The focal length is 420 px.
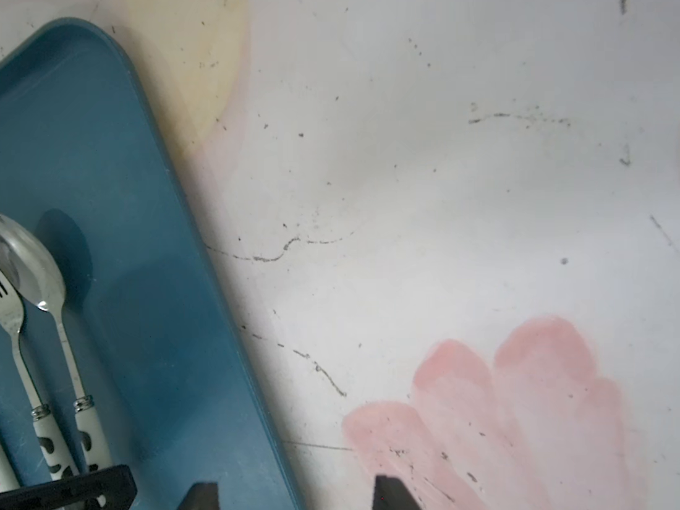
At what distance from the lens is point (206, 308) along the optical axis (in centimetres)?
18.7

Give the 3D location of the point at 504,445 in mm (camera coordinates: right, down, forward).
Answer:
(63, 70, 170)

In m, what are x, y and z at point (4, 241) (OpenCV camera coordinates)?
(-0.165, -0.006, 0.187)

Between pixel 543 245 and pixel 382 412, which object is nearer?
pixel 543 245

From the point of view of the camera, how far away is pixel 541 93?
150 millimetres

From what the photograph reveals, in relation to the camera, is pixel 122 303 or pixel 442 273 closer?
pixel 442 273

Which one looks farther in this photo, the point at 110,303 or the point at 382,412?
the point at 110,303

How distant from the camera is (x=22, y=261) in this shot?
188 millimetres

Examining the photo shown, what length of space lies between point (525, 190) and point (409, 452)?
108mm

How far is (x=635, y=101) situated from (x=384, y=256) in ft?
0.301

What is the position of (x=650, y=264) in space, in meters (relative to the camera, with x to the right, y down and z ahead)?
(0.102, 0.003, 0.151)

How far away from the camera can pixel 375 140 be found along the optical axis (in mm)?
164

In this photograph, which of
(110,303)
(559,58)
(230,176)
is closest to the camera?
(559,58)

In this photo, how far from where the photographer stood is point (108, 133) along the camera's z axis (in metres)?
0.186

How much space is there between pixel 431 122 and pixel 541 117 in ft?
0.116

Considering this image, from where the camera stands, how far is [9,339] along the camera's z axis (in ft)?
0.712

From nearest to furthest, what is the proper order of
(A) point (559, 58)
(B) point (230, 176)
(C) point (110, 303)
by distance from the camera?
(A) point (559, 58)
(B) point (230, 176)
(C) point (110, 303)

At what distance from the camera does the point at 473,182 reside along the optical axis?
0.159 metres

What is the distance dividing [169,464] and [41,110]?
7.12 inches

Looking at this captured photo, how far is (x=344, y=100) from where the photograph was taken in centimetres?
16.4

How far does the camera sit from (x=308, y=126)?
16.9 cm

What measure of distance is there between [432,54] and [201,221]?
0.371 ft
